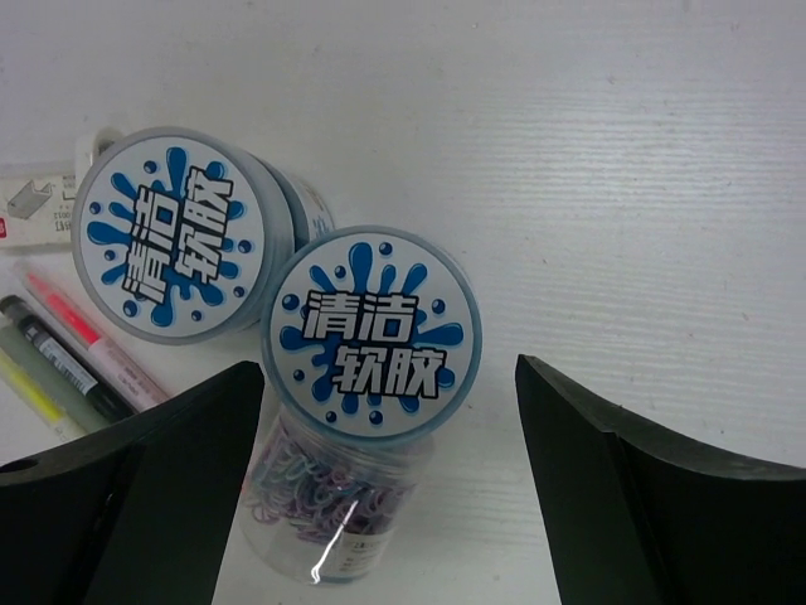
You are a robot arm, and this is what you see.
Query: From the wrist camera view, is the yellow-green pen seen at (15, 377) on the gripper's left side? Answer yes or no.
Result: Yes.
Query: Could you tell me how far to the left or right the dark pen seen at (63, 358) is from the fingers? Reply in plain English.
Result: About 0.146 m left, I think.
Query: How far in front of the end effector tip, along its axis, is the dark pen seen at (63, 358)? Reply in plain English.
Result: It's 0.042 m.
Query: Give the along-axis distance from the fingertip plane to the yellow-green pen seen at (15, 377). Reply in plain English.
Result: 0.039 m in the pointing direction.
